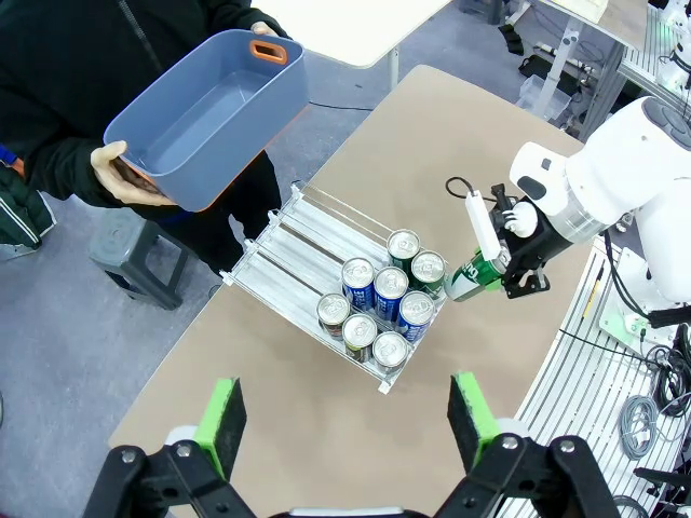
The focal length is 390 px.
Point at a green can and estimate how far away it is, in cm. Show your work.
Location: (478, 272)
Edges: (469, 261), (487, 285)
Apparent size = sqrt((487 - 469)**2 + (285 - 261)**2) = 30 px
Physical size ~ 4.3 cm
Distance = focal length * physical size / apparent size = 390 * 4.3 / 30 = 55.9 cm
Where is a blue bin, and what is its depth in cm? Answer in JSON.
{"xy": [192, 130], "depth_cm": 57.0}
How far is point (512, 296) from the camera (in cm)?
48.4
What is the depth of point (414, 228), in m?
0.76
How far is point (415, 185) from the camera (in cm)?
79.8
